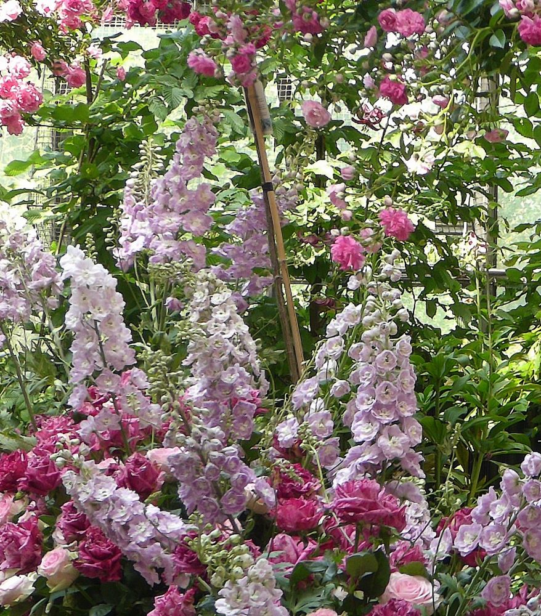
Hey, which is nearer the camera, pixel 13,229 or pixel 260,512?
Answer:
Pixel 260,512.
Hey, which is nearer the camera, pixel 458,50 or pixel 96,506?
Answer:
Pixel 96,506.
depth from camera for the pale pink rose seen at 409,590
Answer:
1.89 metres.
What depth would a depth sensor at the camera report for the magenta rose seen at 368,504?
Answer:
1.90 metres.
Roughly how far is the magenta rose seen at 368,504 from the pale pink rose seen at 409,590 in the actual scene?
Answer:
0.14 metres.
